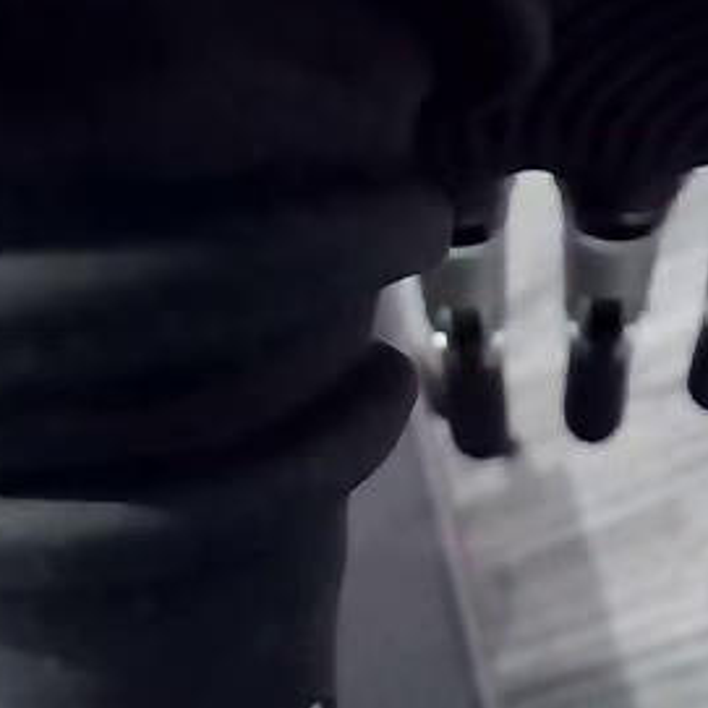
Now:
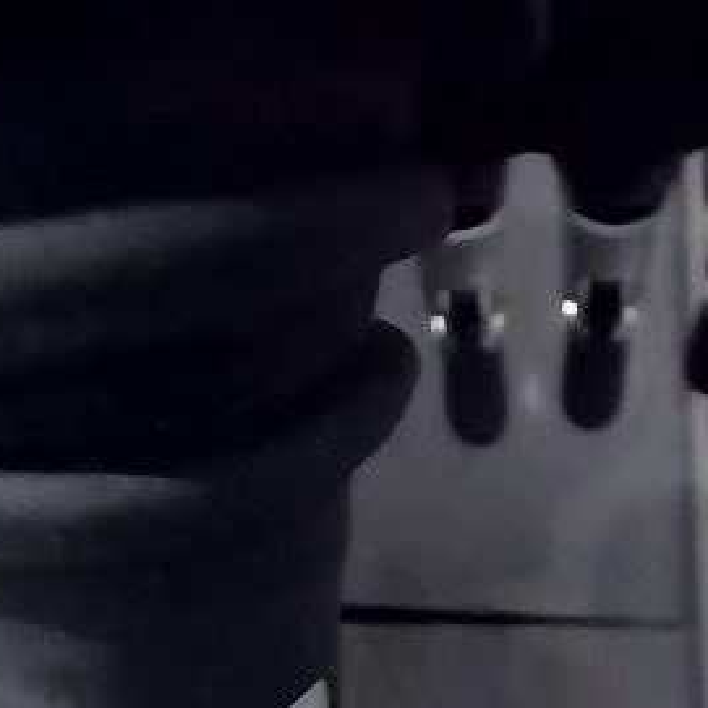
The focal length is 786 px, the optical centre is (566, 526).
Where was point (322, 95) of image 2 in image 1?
on the gripper
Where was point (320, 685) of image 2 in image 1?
on the gripper
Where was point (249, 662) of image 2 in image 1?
on the gripper
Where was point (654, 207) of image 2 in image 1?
on the gripper
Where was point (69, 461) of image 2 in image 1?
on the gripper
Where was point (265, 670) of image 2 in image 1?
on the gripper
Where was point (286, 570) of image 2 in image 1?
on the gripper
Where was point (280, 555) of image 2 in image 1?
on the gripper
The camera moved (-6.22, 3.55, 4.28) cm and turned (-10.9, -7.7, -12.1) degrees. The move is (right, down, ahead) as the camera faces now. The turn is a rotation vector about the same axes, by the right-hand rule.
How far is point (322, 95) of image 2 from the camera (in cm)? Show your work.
In image 1: it moves with the camera, so can't triangulate
Estimated depth ~ 4.8 cm
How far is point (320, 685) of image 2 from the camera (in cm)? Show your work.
In image 1: it moves with the camera, so can't triangulate
Estimated depth ~ 7.3 cm
